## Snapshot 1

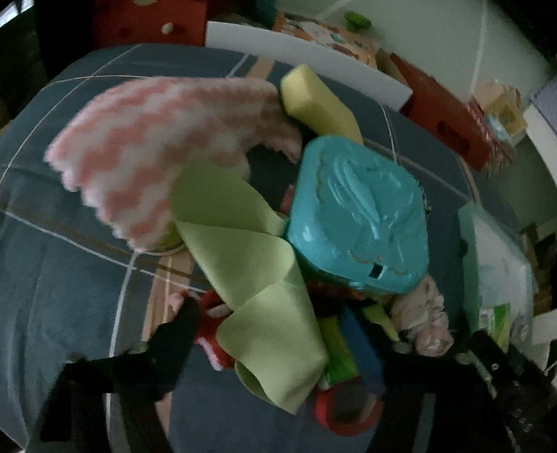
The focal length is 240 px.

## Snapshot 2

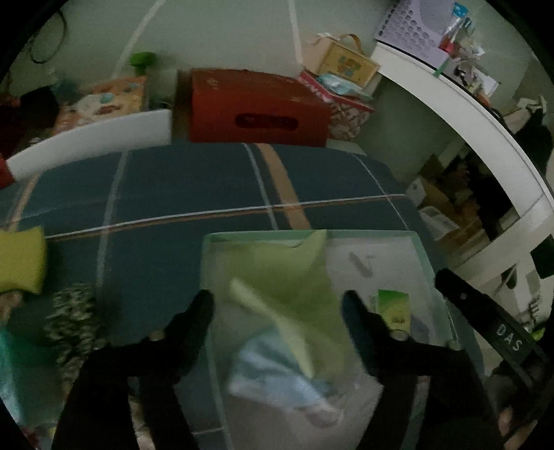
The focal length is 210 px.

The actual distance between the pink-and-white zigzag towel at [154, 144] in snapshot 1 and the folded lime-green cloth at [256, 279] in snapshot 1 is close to 7.1 cm.
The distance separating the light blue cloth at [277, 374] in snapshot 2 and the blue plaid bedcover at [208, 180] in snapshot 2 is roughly 23.0 cm.
